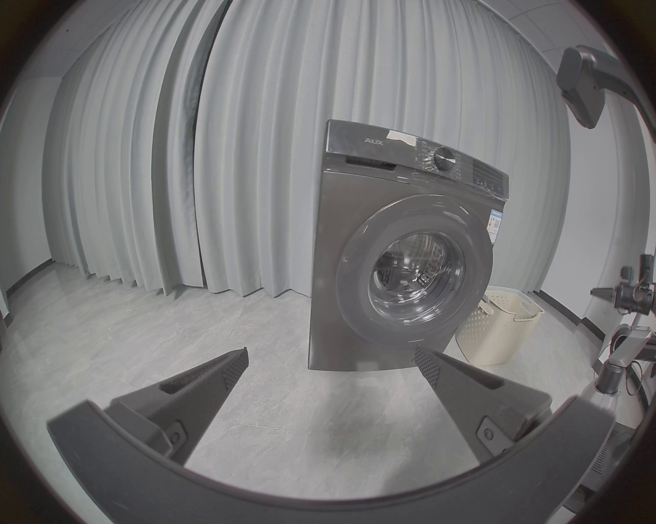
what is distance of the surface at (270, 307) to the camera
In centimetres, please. 101.6 centimetres
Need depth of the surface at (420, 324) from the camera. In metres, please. 0.537 metres
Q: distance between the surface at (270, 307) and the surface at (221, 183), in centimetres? 76.7 centimetres
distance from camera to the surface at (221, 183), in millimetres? 840 millimetres
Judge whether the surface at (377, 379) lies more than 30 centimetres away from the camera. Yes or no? yes
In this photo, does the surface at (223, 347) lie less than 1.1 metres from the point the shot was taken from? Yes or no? yes
